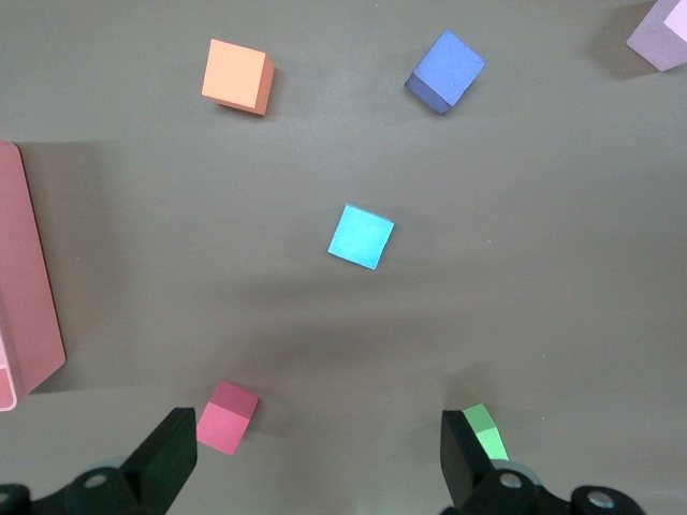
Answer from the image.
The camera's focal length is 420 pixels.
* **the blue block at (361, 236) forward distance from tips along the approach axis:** 332 mm
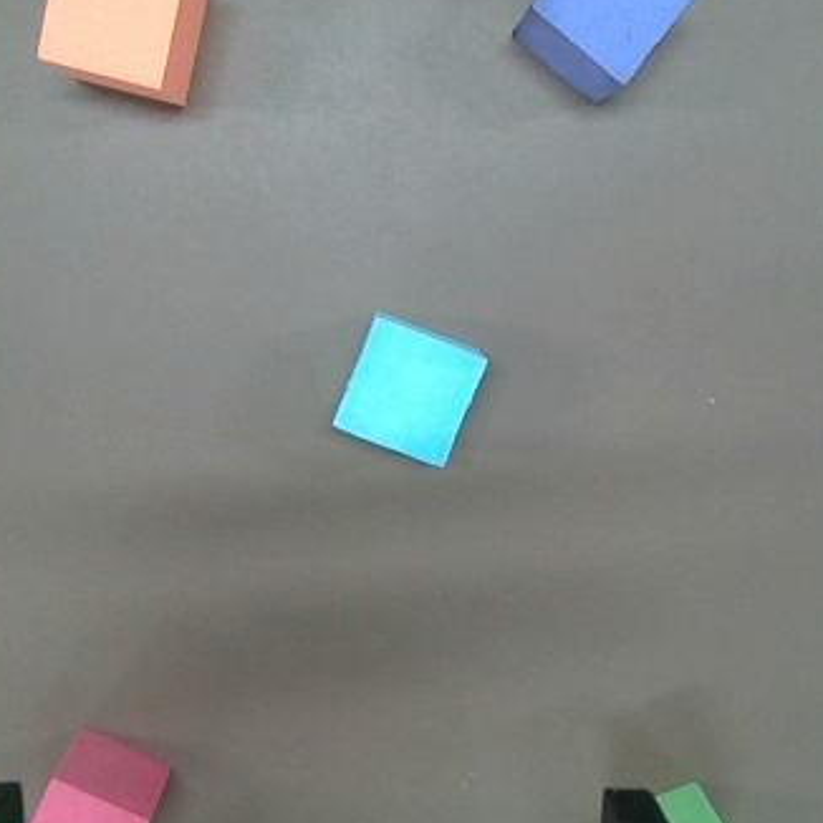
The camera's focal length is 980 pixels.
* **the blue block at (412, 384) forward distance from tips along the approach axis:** 333 mm
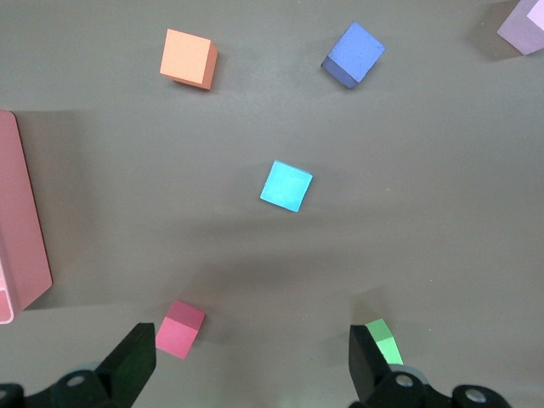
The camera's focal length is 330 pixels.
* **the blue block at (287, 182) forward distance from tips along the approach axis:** 331 mm
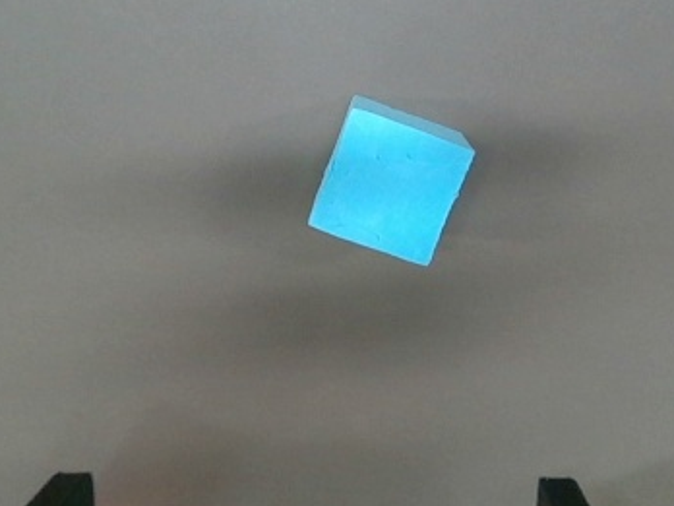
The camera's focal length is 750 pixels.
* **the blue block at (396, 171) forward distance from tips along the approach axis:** 188 mm
